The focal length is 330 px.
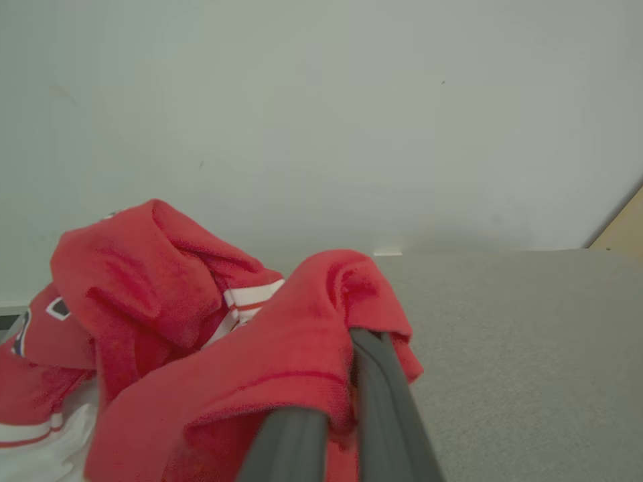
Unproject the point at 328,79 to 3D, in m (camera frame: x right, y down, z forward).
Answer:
(0.009, -0.218, 0.455)

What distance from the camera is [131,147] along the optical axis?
0.457 meters

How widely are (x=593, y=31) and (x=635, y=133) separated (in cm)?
27.4

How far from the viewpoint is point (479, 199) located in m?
0.629

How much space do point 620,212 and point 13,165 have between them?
1.159m

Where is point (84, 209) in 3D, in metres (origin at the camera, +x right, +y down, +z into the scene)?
(-0.341, -0.045, 0.491)

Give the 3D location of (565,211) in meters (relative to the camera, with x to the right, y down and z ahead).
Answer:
(0.557, -0.069, 0.702)

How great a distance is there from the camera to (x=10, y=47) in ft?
1.212

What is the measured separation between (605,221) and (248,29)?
0.898m

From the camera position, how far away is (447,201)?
0.618 metres

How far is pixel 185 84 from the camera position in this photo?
1.402ft

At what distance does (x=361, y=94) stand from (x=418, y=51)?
95 mm

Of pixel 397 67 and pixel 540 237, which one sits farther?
pixel 540 237

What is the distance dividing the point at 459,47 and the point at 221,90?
1.086ft

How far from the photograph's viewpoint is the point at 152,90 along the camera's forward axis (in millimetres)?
423

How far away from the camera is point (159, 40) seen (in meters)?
0.395

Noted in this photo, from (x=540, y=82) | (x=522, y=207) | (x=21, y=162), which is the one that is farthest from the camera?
(x=522, y=207)

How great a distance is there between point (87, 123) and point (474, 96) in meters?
0.540

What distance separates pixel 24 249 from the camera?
0.505m

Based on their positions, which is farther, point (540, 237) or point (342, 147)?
point (540, 237)

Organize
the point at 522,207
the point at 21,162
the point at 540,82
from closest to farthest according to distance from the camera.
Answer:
the point at 21,162 < the point at 540,82 < the point at 522,207

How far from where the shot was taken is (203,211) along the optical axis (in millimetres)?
533
